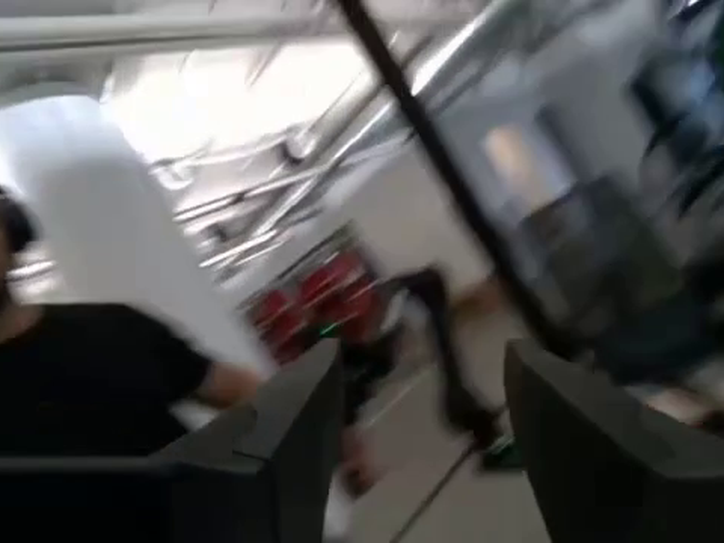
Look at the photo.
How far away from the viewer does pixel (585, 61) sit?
The camera is separated from pixel (585, 61) by 4.92 meters.
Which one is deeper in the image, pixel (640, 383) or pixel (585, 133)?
In this photo, of pixel (585, 133) and pixel (640, 383), the more distant one is pixel (585, 133).
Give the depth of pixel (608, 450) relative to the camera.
Pixel (608, 450) has a depth from the camera of 0.06 meters.
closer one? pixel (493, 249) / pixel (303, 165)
Measured from the camera, the closer of pixel (493, 249) and pixel (303, 165) is pixel (493, 249).
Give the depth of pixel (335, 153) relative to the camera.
Measured from the camera, pixel (335, 153) is 4.46 meters away.
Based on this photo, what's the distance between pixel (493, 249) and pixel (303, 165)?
The distance of pixel (493, 249) from pixel (303, 165) is about 3.91 meters.
